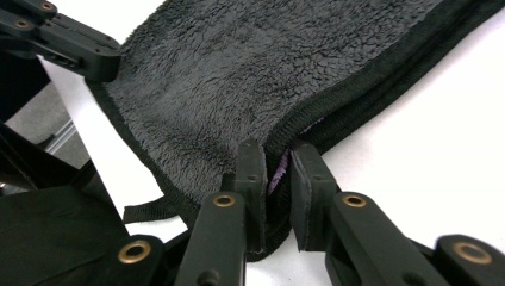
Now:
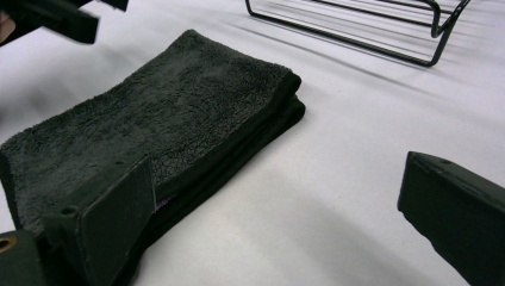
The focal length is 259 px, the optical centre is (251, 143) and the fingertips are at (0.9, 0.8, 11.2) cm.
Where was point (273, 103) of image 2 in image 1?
out of view
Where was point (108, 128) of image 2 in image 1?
[220, 35]
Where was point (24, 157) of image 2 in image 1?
[120, 83]
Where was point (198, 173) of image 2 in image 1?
[372, 77]
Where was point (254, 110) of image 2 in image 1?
out of view
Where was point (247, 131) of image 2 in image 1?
[440, 21]
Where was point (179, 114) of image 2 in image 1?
[319, 6]
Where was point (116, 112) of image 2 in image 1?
[223, 13]
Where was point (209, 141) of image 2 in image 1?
[380, 36]
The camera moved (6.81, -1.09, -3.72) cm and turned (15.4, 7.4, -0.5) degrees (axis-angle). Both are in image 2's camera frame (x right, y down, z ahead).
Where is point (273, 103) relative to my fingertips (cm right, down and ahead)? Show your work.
In image 1: out of view, so can't triangulate
Depth ≈ 17.8 cm
Right of the camera = (x - centre x) · depth / focal length = (273 - 251) · 17.8 / 259 = 1.5 cm
Down from the camera = (y - centre y) · depth / focal length = (103 - 143) · 17.8 / 259 = -2.7 cm
Offset = (right, down, depth) - fingertips = (1.5, -2.7, 17.8) - (0.9, 0.8, 11.2) = (0.6, -3.5, 6.6) cm
Would the fingertips close on that exact spot? no
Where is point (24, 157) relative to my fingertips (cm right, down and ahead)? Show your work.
In image 1: (120, 83)
Lens distortion: small
Without the rotation = (120, 83) rotated by (-15.4, -7.4, 0.5) degrees = (79, 151)
Parallax in x = 79 - 24 = 55 px
Pixels from centre = 79 - 251 = -172 px
Depth = (focal length · move right - pixels from centre · move ahead) / parallax = (259 · 6.81 - (-172) · (-3.72)) / 55 = (1763.79 - 639.84) / 55 = 1123.95 / 55 = 20.4 cm
Right of the camera ≈ -18.1 cm
Down from the camera ≈ 1.1 cm
Offset = (right, down, depth) - fingertips = (-18.1, 1.1, 20.4) - (0.9, 0.8, 11.2) = (-19.0, 0.3, 9.2) cm
Would the fingertips close on that exact spot? no
